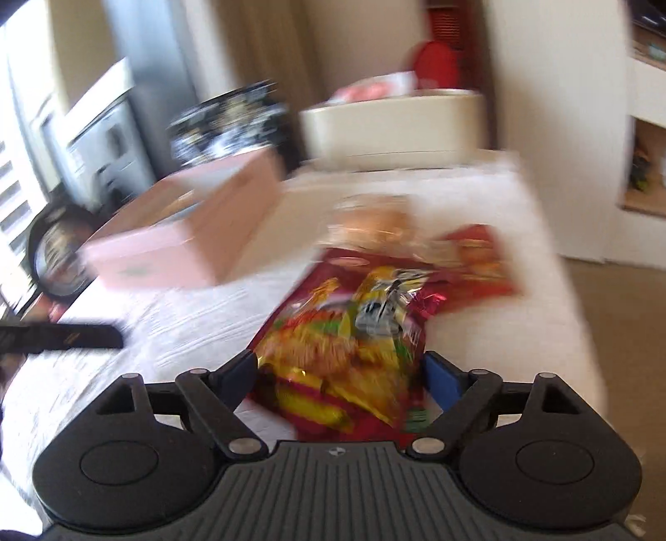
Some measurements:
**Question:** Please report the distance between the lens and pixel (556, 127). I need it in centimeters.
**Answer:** 65.9 cm

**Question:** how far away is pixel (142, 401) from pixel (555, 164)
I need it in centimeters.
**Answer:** 105.6 cm

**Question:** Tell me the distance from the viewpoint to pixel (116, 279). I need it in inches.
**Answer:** 11.1 in

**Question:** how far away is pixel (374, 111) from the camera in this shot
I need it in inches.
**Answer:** 13.5 in

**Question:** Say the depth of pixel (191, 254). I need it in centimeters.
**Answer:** 23.9 cm

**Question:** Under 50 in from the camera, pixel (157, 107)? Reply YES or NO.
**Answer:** YES

